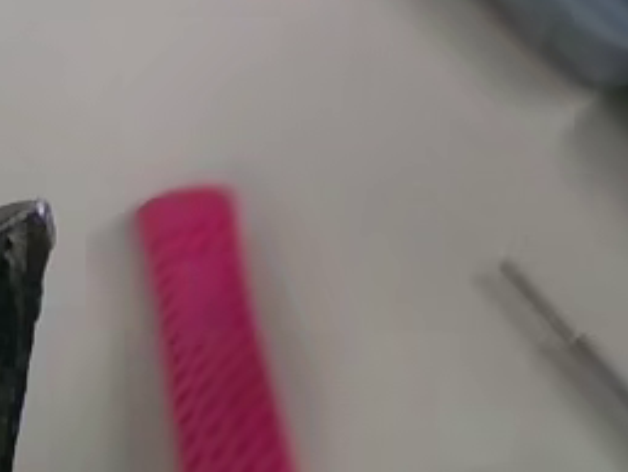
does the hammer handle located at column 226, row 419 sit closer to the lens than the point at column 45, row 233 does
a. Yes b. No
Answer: b.
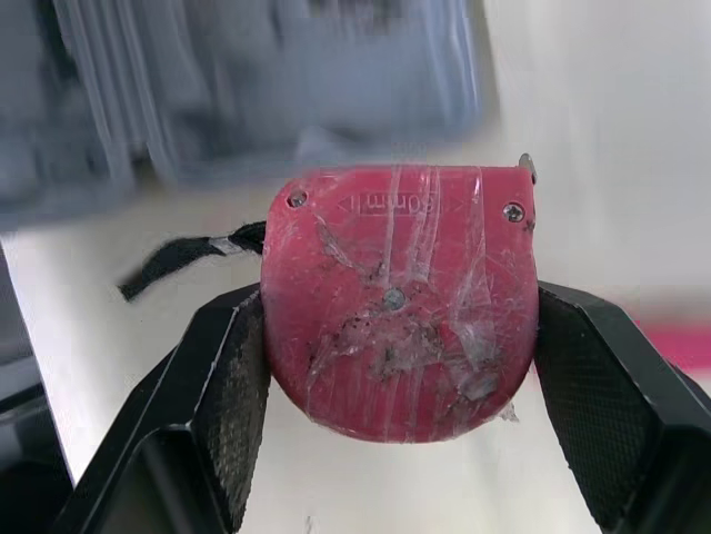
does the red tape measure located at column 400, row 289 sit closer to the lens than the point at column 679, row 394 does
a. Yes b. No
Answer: b.
